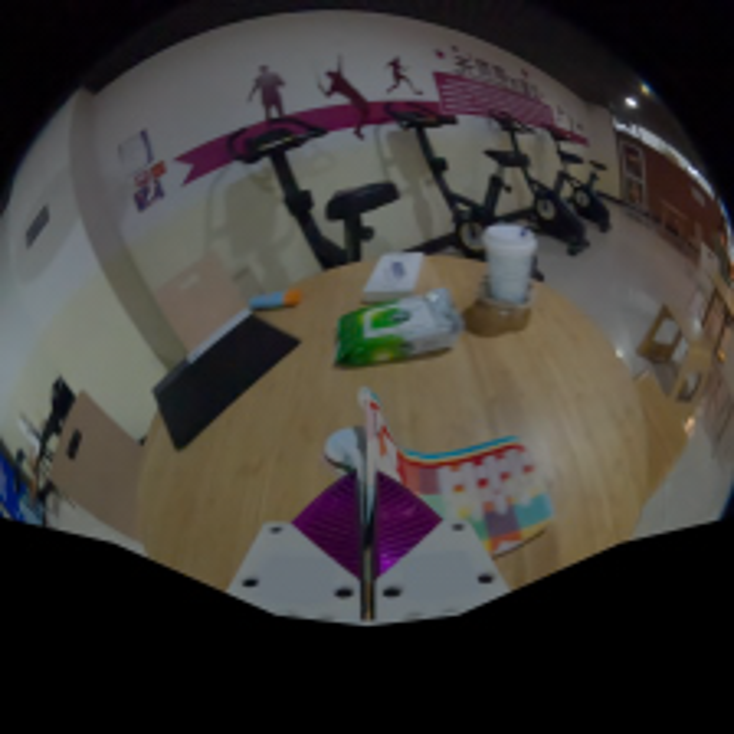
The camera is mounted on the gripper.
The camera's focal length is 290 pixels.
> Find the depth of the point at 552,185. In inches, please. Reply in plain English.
Along the camera's viewing axis, the point at 552,185 is 108.6in out.
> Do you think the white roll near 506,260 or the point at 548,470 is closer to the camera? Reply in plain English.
Between the white roll near 506,260 and the point at 548,470, the one that comes first in depth is the point at 548,470.
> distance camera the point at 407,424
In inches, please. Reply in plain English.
In this image, the depth of the point at 407,424 is roughly 14.6in.
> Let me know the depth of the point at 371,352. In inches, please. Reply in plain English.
In this image, the depth of the point at 371,352 is roughly 17.9in.
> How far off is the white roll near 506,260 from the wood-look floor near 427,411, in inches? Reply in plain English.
The distance separating the wood-look floor near 427,411 and the white roll near 506,260 is roughly 10.6in.
